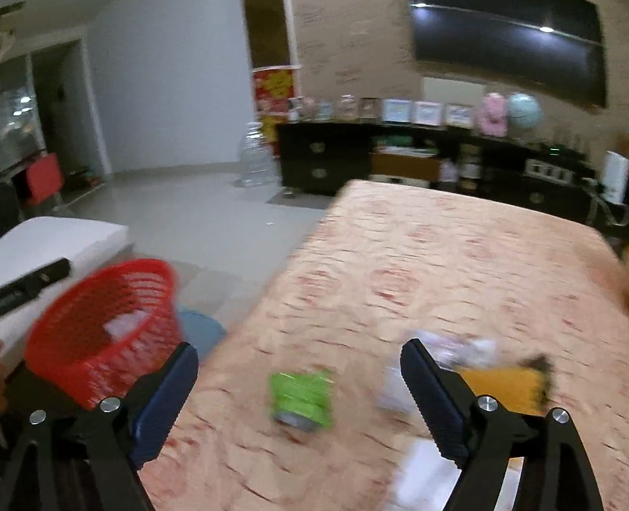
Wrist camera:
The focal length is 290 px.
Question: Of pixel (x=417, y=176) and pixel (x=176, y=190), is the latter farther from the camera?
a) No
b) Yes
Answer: b

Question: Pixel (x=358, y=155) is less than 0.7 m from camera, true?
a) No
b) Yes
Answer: a

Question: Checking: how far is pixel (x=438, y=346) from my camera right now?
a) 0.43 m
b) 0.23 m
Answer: b

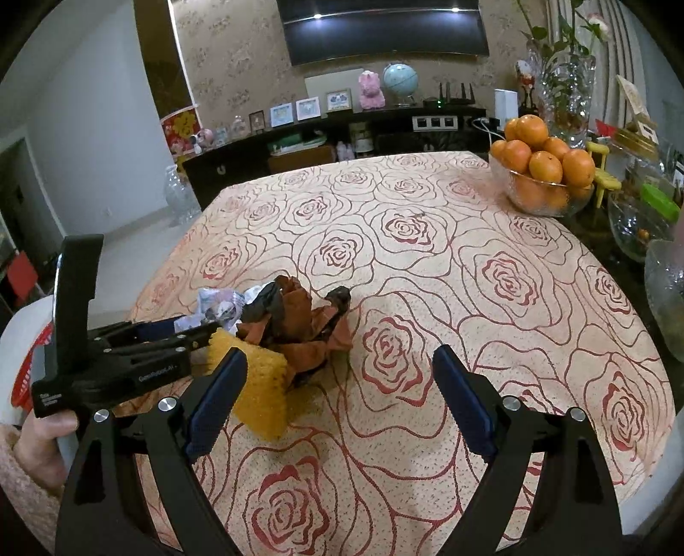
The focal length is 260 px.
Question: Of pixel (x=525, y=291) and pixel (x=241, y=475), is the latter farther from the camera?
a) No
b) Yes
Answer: a

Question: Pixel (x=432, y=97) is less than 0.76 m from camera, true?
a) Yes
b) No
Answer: b

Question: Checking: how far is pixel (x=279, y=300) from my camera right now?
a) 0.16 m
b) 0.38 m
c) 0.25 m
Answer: a

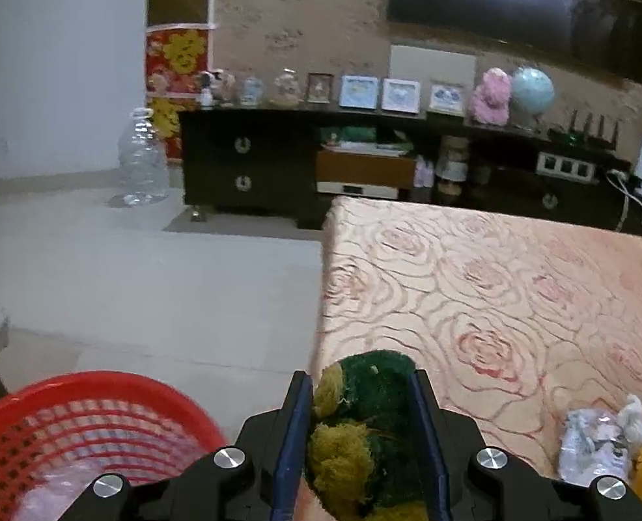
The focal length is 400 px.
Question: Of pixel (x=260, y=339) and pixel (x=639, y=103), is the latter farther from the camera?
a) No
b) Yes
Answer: b

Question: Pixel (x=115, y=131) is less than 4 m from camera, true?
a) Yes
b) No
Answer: a

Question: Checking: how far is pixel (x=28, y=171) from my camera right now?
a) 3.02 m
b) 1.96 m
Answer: b

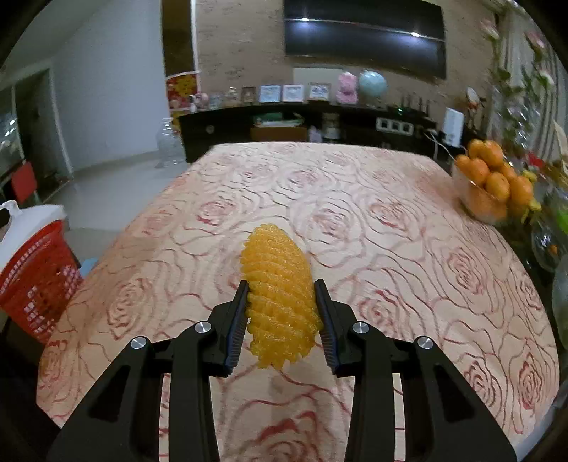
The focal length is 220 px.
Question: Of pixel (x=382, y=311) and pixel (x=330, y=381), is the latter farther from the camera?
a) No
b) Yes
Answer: a

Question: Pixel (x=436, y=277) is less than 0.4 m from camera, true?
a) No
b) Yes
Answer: b

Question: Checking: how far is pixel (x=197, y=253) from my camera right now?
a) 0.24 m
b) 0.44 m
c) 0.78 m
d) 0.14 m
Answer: a

